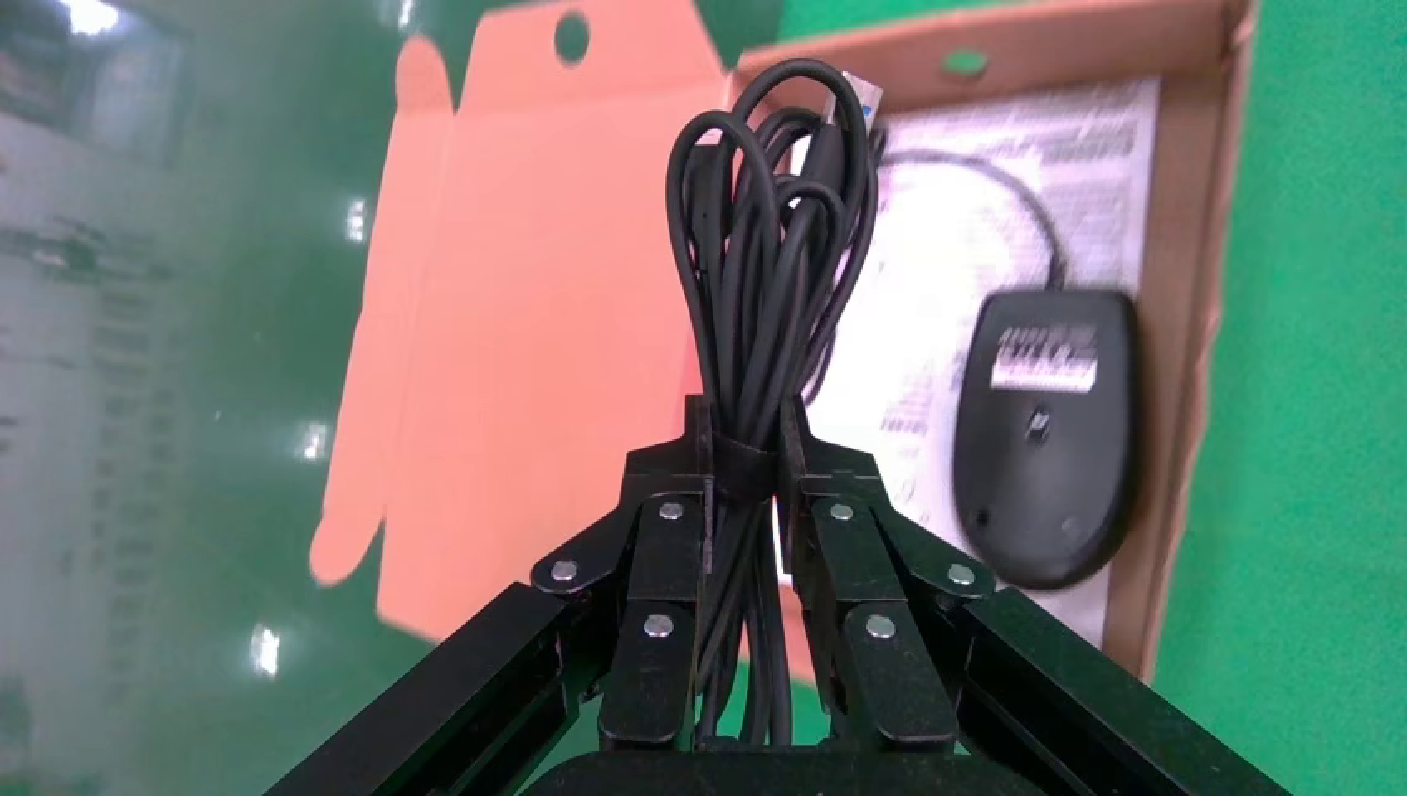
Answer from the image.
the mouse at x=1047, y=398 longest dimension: 0.100 metres
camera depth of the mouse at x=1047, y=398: 0.241 metres
